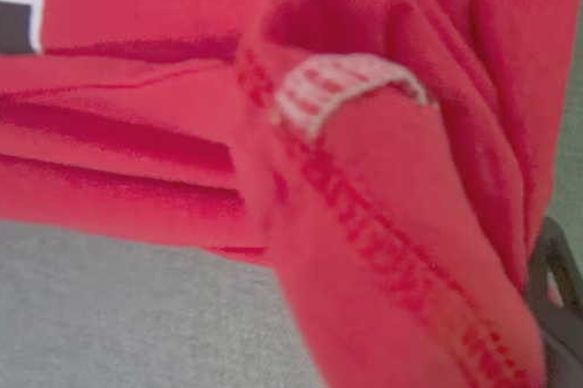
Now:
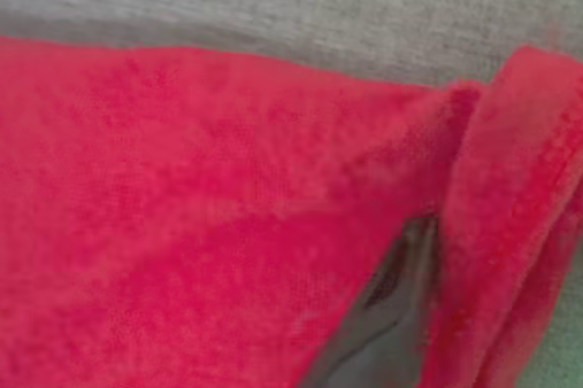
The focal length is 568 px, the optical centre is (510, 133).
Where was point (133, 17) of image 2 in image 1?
out of view
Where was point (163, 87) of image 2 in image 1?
out of view
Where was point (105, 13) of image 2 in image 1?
out of view
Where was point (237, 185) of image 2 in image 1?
out of view
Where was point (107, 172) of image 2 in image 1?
out of view
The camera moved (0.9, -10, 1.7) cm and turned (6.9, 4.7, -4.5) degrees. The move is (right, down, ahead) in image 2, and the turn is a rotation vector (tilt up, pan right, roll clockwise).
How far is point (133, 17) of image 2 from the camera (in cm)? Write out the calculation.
Match in image 1: out of view, so can't triangulate
Depth: about 10.4 cm
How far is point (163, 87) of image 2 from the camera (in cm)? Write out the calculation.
Match in image 1: out of view, so can't triangulate
Depth: about 10.2 cm
